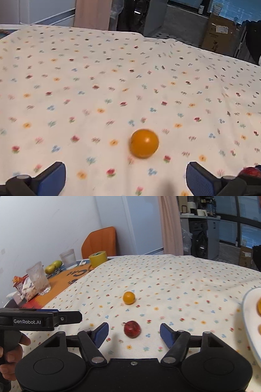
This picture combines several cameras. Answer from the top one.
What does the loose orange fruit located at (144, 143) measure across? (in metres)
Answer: That'd be about 0.026 metres.
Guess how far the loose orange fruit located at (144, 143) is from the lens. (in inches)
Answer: The camera is 7.8 inches from the loose orange fruit located at (144, 143).
